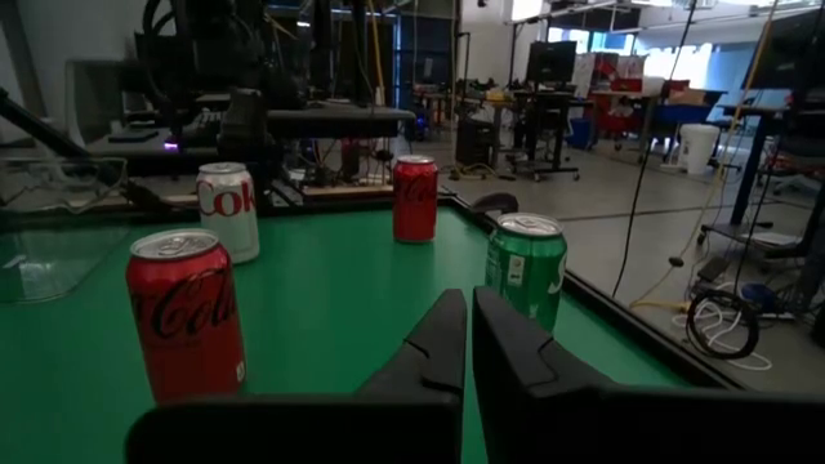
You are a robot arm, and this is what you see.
Does a band rising from the image's bottom edge touch the red can at (414, 173) before it touches the green can at (529, 245)?

no

Looking from the bottom of the picture upward, is the red can at (414, 173) seen later than the green can at (529, 245)?

yes

